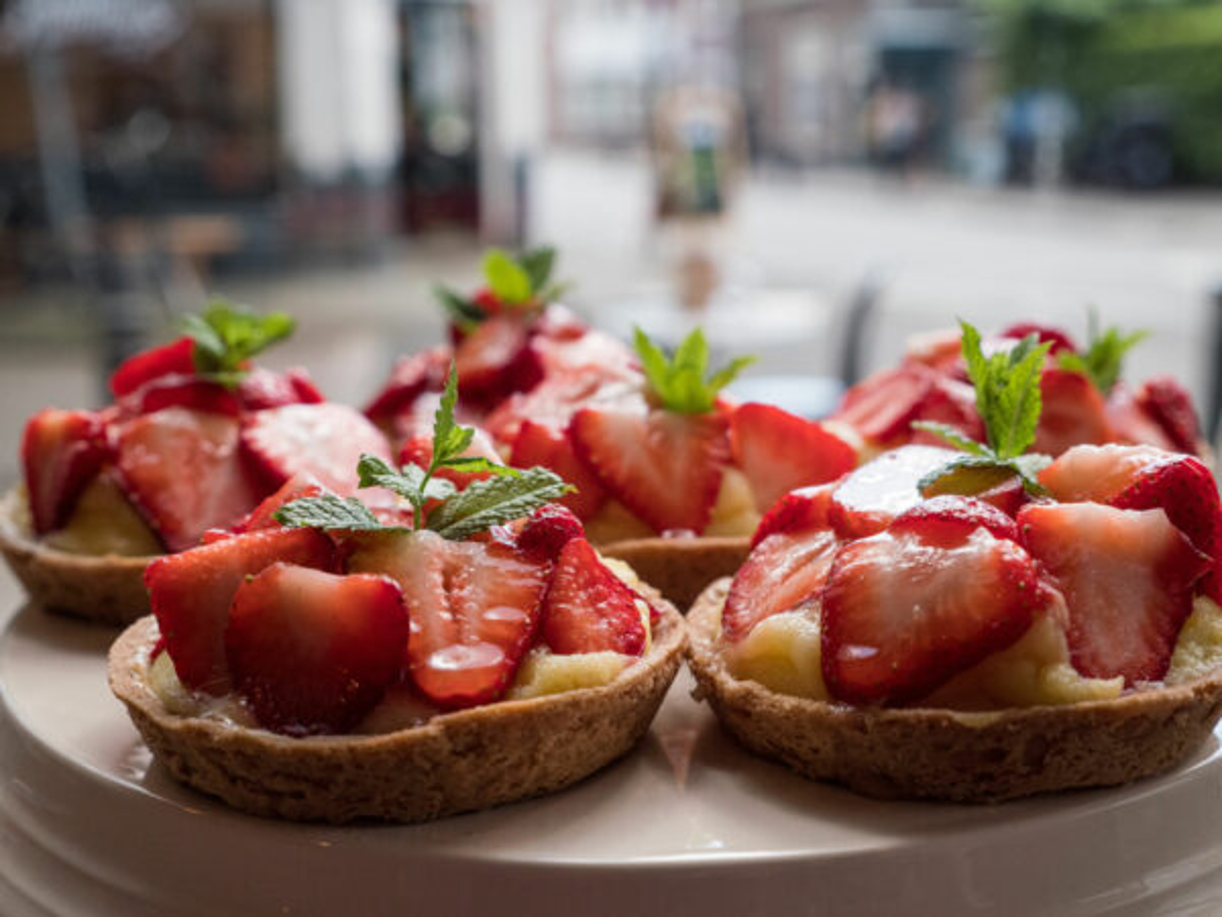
Tell me how far into the scene the strawberry tart @ column 396, row 646 sits, measured from the camera. Answer in centimetres. Use a full sentence. Answer: From the lens, the strawberry tart @ column 396, row 646 is about 32.6 centimetres away.
The golden pastry crust @ column 404, row 754 is less than 70 centimetres from camera, true? Answer: yes
Any idea how far the strawberry tart @ column 396, row 646 is from the mint leaf @ column 495, row 502? Answer in centimetres. Use a full sentence. Answer: In the real scene, the strawberry tart @ column 396, row 646 and the mint leaf @ column 495, row 502 are separated by 3.3 centimetres, point to point.
So how far away from us is the red strawberry @ column 921, row 612 in this picture? Answer in centimetres. Use a full sentence. Answer: By my estimate, the red strawberry @ column 921, row 612 is 32.5 centimetres from the camera.
Guess how far the spot at pixel column 1163, row 677 is from the lens. Answer in centimetres. Use a full sentence. Answer: Measured from the camera, the spot at pixel column 1163, row 677 is 34.1 centimetres away.
Between the golden pastry crust @ column 404, row 754 and the red strawberry @ column 921, row 612, how far is it? Answer in centimetres. Use a full sentence. Answer: The distance from the red strawberry @ column 921, row 612 to the golden pastry crust @ column 404, row 754 is 8.6 centimetres.
